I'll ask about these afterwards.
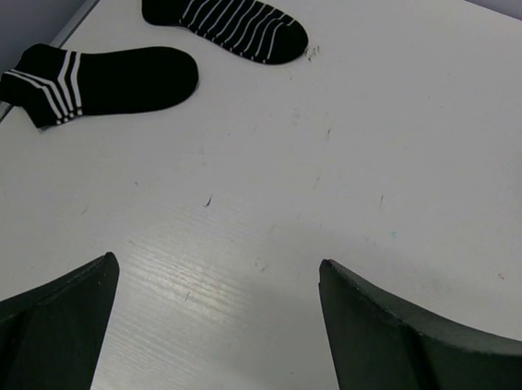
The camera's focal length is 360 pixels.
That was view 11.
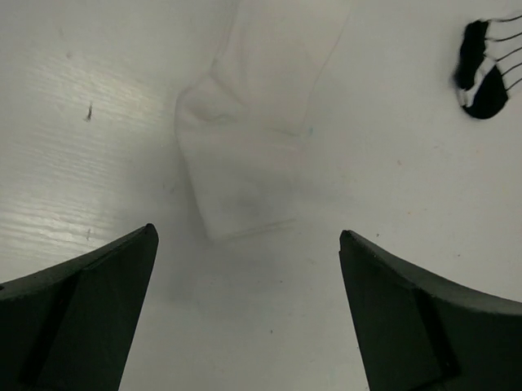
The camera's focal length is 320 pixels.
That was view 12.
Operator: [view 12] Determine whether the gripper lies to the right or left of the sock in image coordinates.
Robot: Left
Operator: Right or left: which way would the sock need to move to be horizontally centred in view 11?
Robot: Right
